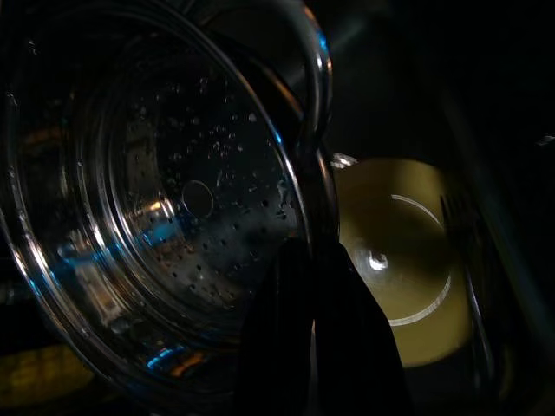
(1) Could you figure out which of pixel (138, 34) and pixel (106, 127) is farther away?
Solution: Pixel (106, 127).
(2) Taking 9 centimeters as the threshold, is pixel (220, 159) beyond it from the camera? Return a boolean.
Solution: True
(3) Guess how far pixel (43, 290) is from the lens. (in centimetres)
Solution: About 19.5 centimeters.
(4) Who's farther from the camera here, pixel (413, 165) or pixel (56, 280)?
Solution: Pixel (413, 165).
